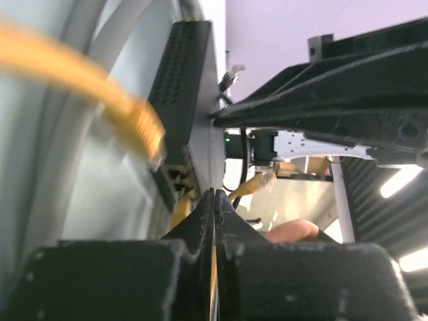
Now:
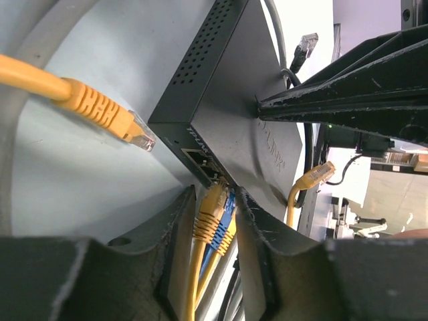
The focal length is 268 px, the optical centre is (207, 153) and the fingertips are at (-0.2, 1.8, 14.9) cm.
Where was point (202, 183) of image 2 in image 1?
[163, 200]
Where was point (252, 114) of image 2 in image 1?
[208, 127]
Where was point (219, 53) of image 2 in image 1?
[195, 78]
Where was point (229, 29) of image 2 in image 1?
[198, 57]
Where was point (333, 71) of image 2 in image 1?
[271, 88]
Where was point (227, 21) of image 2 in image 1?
[194, 50]
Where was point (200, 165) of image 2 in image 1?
[172, 182]
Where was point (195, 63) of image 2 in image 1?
[173, 85]
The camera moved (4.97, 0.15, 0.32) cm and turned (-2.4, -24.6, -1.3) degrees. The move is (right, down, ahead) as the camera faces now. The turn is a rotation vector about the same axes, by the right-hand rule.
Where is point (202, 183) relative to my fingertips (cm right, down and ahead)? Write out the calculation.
Same point in image 1: (163, 200)
Lens distortion: small
Without the rotation = (163, 200) rotated by (2.4, 24.6, 1.3) degrees = (279, 190)
Parallax in x = 279 - 202 = 77 px
Pixels from centre = 279 - 207 = 72 px
Depth = (focal length * move right - pixels from centre * move ahead) / parallax = (268 * 4.97 - 72 * 0.32) / 77 = (1331.96 - 23.04) / 77 = 1308.92 / 77 = 17.0 cm
Right of the camera = (x - centre x) * depth / focal length = (202 - 207) * 17.0 / 268 = -0.3 cm
Down from the camera = (y - centre y) * depth / focal length = (183 - 153) * 17.0 / 268 = 1.9 cm
Offset = (right, down, depth) - fingertips = (-0.3, 1.9, 17.0) - (-0.2, 1.8, 14.9) = (-0.1, 0.1, 2.1) cm
Would closing now pinch that exact spot? maybe
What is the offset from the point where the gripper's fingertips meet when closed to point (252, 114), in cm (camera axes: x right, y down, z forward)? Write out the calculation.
Same point in image 1: (208, 127)
Lens distortion: small
Without the rotation = (208, 127) rotated by (2.4, 24.6, 1.3) degrees = (332, 114)
Parallax in x = 332 - 252 = 80 px
Pixels from centre = 332 - 207 = 125 px
Depth = (focal length * move right - pixels from centre * move ahead) / parallax = (268 * 4.97 - 125 * 0.32) / 80 = (1331.96 - 40) / 80 = 1291.96 / 80 = 16.1 cm
Right of the camera = (x - centre x) * depth / focal length = (252 - 207) * 16.1 / 268 = 2.7 cm
Down from the camera = (y - centre y) * depth / focal length = (114 - 153) * 16.1 / 268 = -2.3 cm
Offset = (right, down, depth) - fingertips = (2.7, -2.3, 16.1) - (-0.2, 1.8, 14.9) = (2.9, -4.1, 1.2) cm
Would closing now pinch that exact spot? no
